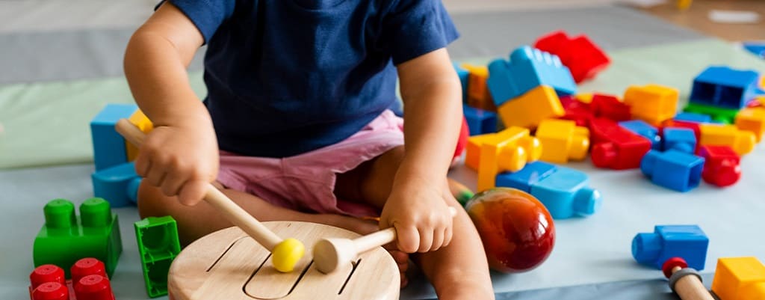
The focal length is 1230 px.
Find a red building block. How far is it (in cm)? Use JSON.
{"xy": [575, 54], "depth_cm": 138.3}
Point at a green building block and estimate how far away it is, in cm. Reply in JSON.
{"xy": [78, 235], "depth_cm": 92.1}
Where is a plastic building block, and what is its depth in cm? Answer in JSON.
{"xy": [555, 188], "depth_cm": 102.4}
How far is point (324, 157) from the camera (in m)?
0.995
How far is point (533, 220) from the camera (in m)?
0.913
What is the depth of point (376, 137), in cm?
99.8
